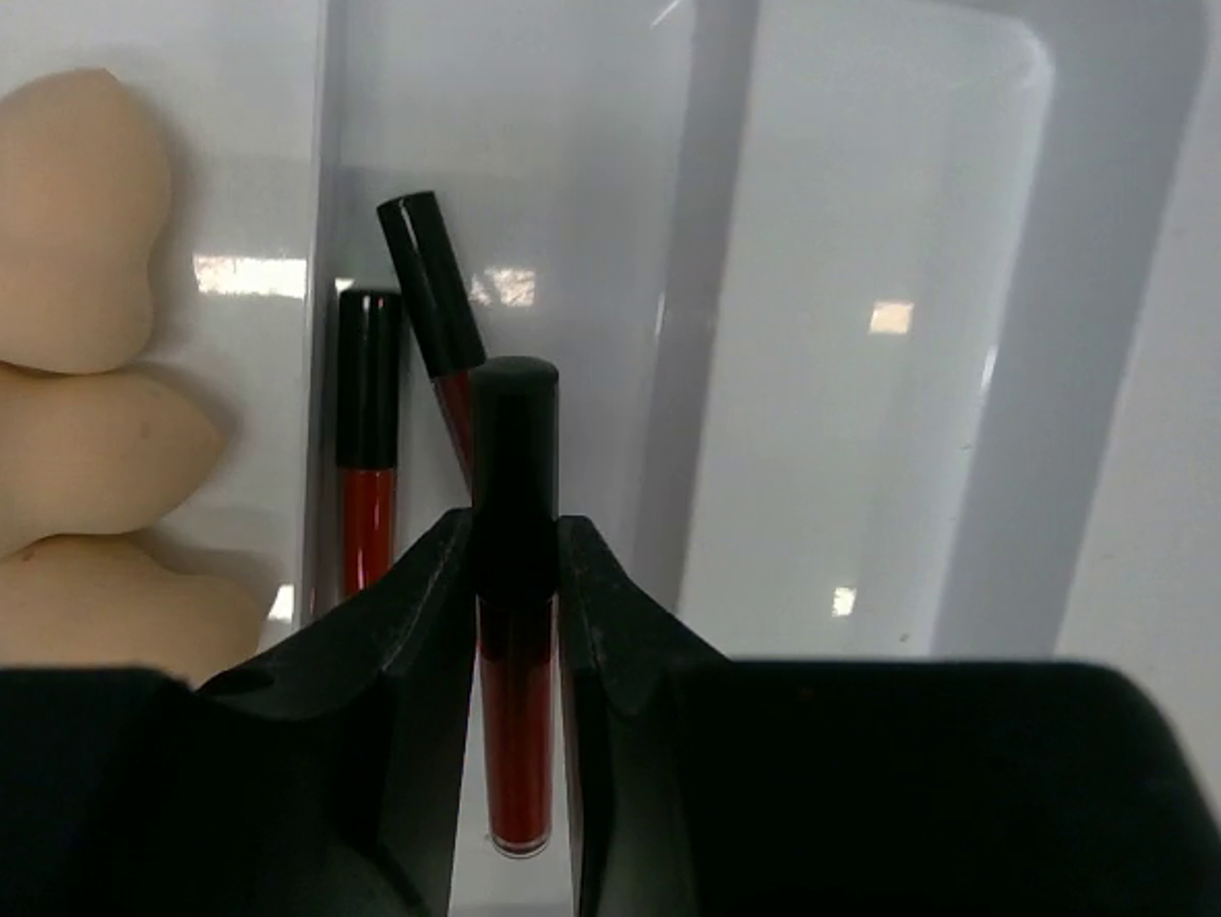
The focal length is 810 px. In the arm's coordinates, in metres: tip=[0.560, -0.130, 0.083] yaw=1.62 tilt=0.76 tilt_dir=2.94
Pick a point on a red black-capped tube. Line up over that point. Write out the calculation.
Red black-capped tube: pixel (516, 439)
Where the gripper would land: (520, 527)
Offset right in the image ≈ -0.005 m
Offset up in the image ≈ 0.020 m
Image right, in the arm's axes = (cos(yaw), sin(yaw)) = (cos(1.62), sin(1.62)) = (-0.049, 0.999)
Image up, in the arm's axes = (-sin(yaw), cos(yaw)) = (-0.999, -0.049)
Move = offset right × image right + offset up × image up = -0.005 × (-0.049, 0.999) + 0.020 × (-0.999, -0.049) = (-0.020, -0.006) m
Goal = tip + move = (0.560, -0.130) + (-0.020, -0.006) = (0.540, -0.136) m
Distance to move = √((-0.020)² + (-0.006)²) = 0.021 m
Lined up before the move (within 0.02 m)? 0.021 ≥ 0.02, so no
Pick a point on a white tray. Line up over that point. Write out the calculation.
White tray: pixel (1120, 340)
Where the gripper would land: (520, 527)
Offset right in the image ≈ 0.175 m
Offset up in the image ≈ 0.031 m
Image right, in the arm's axes = (cos(yaw), sin(yaw)) = (cos(1.62), sin(1.62)) = (-0.049, 0.999)
Image up, in the arm's axes = (-sin(yaw), cos(yaw)) = (-0.999, -0.049)
Move = offset right × image right + offset up × image up = 0.175 × (-0.049, 0.999) + 0.031 × (-0.999, -0.049) = (-0.040, 0.173) m
Goal = tip + move = (0.560, -0.130) + (-0.040, 0.173) = (0.520, 0.043) m
Distance to move = √((-0.040)² + 0.173²) = 0.178 m
Lined up before the move (within 0.02 m)? 0.178 ≥ 0.02, so no
